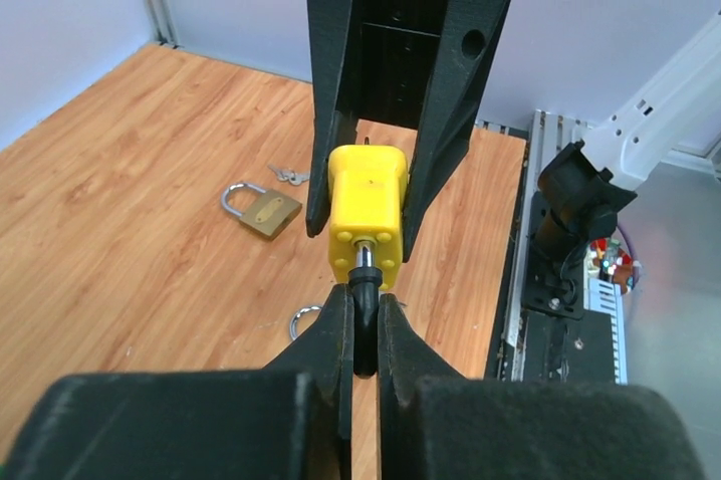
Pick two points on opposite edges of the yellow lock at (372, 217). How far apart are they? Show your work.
Actual span: about 2.3 cm
Edge pixels: (330, 217), (401, 217)
Span in the image = 401 - 330 = 71 px
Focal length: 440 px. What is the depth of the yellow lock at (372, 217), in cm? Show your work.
Depth = focal length * actual span / span in the image = 440 * 2.3 / 71 = 14.3 cm
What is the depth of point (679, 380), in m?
0.461
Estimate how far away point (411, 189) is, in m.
0.160
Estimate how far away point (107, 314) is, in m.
0.460
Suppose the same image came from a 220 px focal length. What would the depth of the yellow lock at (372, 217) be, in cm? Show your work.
Depth = focal length * actual span / span in the image = 220 * 2.3 / 71 = 7.1 cm
